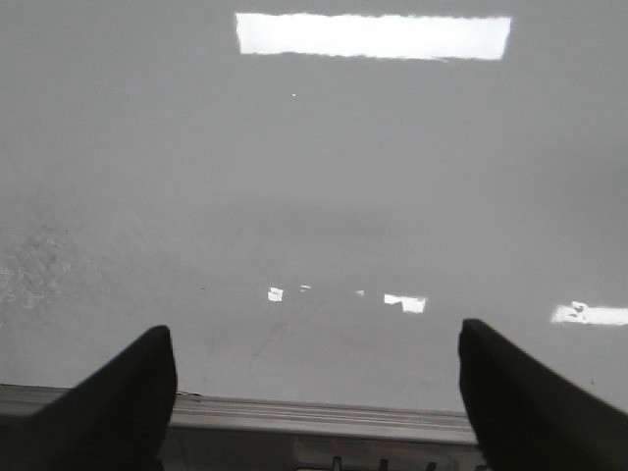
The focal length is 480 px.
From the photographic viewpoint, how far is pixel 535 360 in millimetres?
90

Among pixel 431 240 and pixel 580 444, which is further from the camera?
pixel 431 240

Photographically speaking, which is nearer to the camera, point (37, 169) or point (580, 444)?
point (580, 444)

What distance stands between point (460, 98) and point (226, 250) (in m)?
0.186

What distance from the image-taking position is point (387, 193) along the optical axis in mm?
319

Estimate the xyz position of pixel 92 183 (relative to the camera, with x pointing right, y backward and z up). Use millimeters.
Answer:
(-153, -328, 28)

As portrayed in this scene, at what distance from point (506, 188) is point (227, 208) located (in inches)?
7.28

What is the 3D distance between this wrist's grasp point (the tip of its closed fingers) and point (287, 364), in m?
0.207

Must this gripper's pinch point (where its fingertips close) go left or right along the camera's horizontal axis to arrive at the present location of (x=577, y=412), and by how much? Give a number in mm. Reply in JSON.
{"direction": "right", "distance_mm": 39}

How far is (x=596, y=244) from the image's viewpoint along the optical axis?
31.0 cm

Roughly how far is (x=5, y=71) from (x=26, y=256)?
0.426ft

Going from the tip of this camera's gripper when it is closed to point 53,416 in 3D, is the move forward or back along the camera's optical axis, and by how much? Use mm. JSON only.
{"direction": "back", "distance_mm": 42}

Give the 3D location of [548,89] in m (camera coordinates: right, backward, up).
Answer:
(0.150, -0.317, 0.089)

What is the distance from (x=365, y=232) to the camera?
0.318 meters

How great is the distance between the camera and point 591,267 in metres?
0.309

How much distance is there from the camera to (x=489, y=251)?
313 millimetres

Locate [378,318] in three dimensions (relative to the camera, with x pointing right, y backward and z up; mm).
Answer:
(39, -314, -61)

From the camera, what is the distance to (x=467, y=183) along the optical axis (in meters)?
0.316

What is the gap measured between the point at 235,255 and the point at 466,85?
0.625ft

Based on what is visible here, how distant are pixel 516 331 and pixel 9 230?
0.343m

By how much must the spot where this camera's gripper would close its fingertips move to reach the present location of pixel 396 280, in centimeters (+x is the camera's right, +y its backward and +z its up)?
(5.1, -19.8, -0.4)

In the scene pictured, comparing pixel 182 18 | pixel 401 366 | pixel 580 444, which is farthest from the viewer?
pixel 182 18

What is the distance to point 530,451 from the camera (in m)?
0.080

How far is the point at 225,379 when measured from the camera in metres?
0.316

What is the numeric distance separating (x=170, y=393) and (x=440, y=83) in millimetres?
277

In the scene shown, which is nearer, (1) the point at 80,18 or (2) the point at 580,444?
(2) the point at 580,444

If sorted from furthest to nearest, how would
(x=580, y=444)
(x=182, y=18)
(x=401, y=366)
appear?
1. (x=182, y=18)
2. (x=401, y=366)
3. (x=580, y=444)
